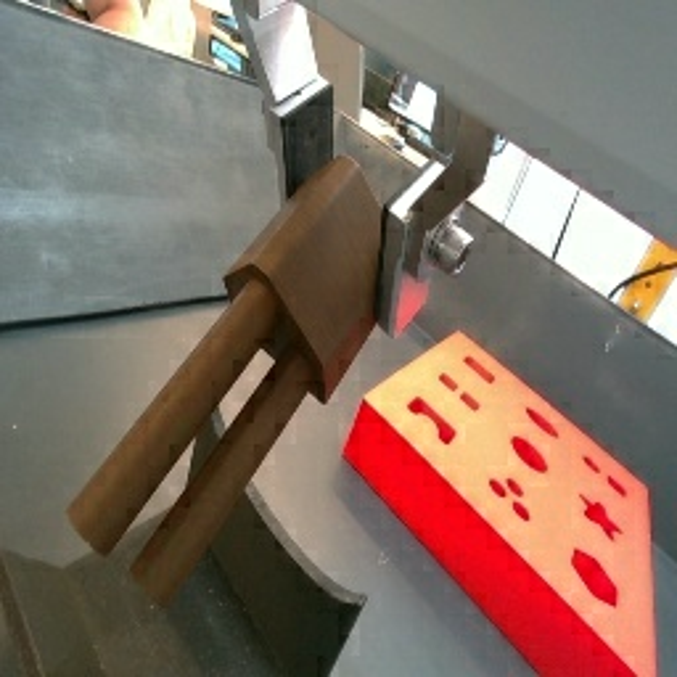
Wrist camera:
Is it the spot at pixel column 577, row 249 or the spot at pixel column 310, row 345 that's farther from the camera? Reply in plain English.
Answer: The spot at pixel column 577, row 249 is the farther one.
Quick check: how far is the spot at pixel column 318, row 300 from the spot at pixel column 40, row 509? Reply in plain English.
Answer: The distance is about 214 mm.
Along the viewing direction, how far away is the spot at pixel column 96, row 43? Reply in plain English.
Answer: Roughly 384 mm.
